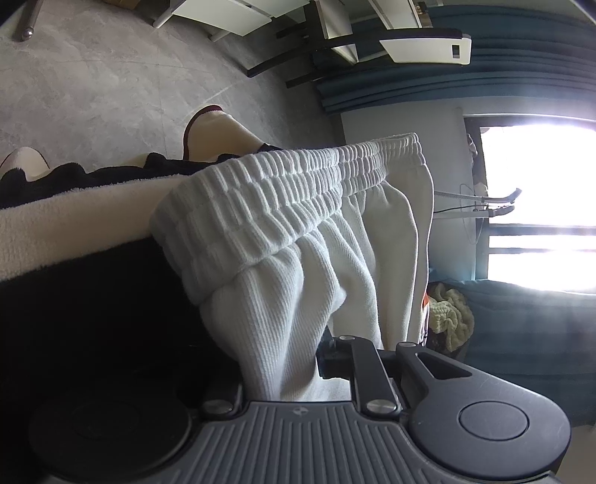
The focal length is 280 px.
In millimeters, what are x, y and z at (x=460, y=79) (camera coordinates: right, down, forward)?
(942, -1072, 1190)

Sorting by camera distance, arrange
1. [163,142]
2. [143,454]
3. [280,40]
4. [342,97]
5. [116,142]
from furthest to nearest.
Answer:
[342,97], [280,40], [163,142], [116,142], [143,454]

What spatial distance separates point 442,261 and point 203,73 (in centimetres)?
173.0

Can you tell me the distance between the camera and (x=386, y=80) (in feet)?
4.606

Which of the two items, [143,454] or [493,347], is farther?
[493,347]

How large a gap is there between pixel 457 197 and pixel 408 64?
0.786m

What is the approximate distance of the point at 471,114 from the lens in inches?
52.31

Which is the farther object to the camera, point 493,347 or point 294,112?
point 493,347

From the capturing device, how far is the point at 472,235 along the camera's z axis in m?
1.556

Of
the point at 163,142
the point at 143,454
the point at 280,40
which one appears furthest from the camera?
the point at 280,40

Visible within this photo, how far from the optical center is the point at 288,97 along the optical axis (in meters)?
1.351

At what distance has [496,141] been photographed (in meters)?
1.391

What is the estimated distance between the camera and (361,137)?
1.723 meters

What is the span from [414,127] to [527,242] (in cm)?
113.1

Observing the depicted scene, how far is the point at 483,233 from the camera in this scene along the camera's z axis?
1.621 metres

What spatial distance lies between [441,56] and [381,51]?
49.3 centimetres

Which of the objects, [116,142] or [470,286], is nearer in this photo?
[116,142]

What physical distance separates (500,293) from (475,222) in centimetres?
49.5

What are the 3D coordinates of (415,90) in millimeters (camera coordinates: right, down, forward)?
(697, -1039, 1374)

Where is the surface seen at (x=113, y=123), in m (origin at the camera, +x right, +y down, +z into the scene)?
(-0.568, -0.411, 0.622)

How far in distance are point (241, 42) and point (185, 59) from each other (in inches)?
15.55

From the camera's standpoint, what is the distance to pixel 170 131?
0.801 metres

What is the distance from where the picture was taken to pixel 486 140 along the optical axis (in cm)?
142.2
